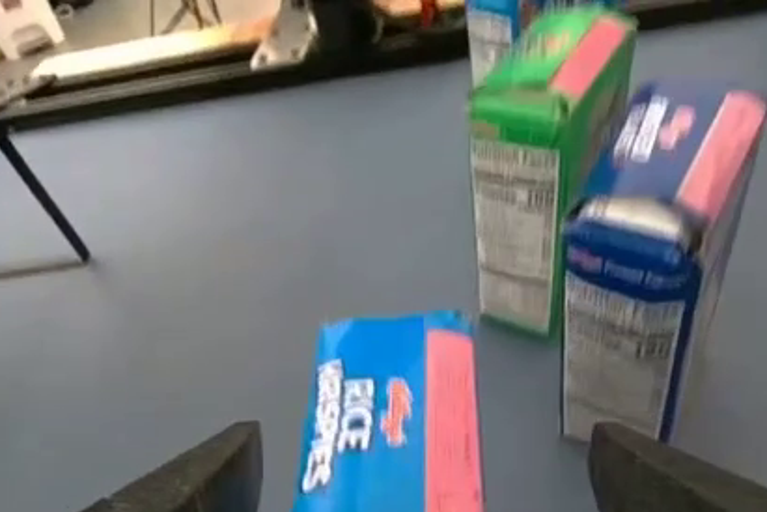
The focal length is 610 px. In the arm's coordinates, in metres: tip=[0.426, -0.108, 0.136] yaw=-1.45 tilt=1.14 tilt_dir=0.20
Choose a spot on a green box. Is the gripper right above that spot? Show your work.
Green box: pixel (540, 169)
Where the gripper would land: (434, 481)
Error right in the picture ≈ 0.047 m
Error up in the picture ≈ 0.136 m
Picture right, in the arm's axes = (cos(yaw), sin(yaw)) = (cos(-1.45), sin(-1.45)) = (0.121, -0.993)
Picture up, in the arm's axes = (-sin(yaw), cos(yaw)) = (0.993, 0.121)
Move = error right × picture right + error up × picture up = 0.047 × (0.121, -0.993) + 0.136 × (0.993, 0.121) = (0.141, -0.030) m
Target = tip + move = (0.426, -0.108) + (0.141, -0.030) = (0.567, -0.138) m
Distance to move = √(0.141² + (-0.030)²) = 0.144 m
Lined up (within 0.02 m)? 0.144 ≥ 0.02, so no
